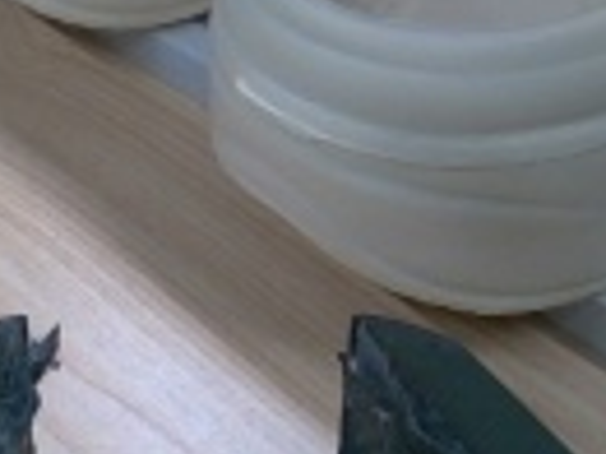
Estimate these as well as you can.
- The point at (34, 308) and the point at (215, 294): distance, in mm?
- 37 millimeters
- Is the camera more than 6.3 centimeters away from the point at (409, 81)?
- yes
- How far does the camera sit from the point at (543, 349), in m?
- 0.192 meters
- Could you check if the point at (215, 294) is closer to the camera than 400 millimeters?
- yes
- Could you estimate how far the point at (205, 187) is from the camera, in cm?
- 21.9 centimeters
